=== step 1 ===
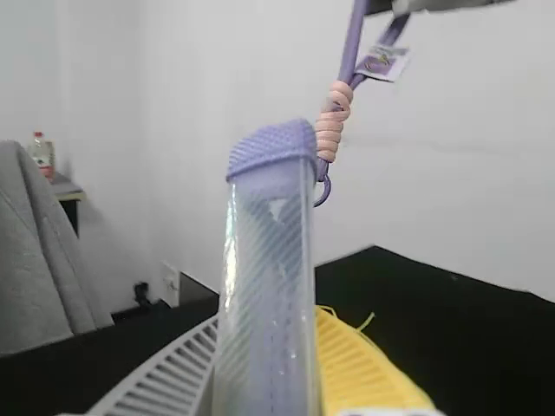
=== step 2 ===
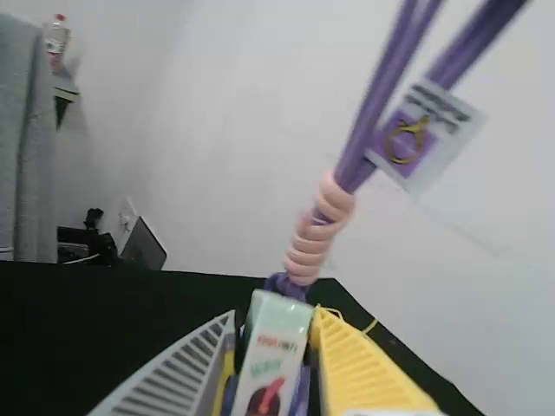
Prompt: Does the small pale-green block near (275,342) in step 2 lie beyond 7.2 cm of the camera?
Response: Yep

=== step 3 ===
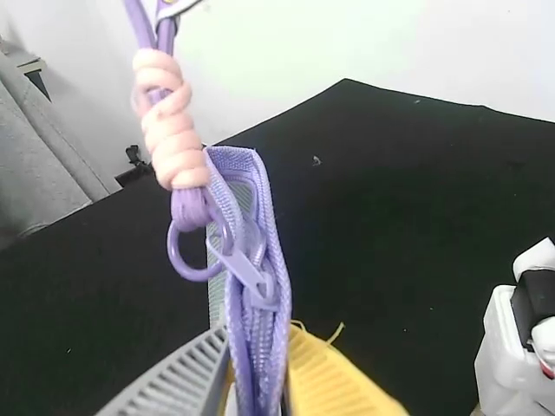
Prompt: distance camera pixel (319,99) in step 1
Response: 97.1 cm

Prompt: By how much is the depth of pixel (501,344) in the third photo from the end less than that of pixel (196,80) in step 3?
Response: 110.6 cm

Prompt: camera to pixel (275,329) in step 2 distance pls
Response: 14.3 cm

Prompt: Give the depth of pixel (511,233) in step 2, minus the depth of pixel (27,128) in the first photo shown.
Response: -96.8 cm

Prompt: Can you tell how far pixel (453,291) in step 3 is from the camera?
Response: 35.7 cm

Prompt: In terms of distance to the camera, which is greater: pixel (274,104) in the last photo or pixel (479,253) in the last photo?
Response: Pixel (274,104) in the last photo

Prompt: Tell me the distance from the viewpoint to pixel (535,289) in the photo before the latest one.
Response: 61.0 cm

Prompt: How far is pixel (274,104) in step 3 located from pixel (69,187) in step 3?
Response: 68.7 cm

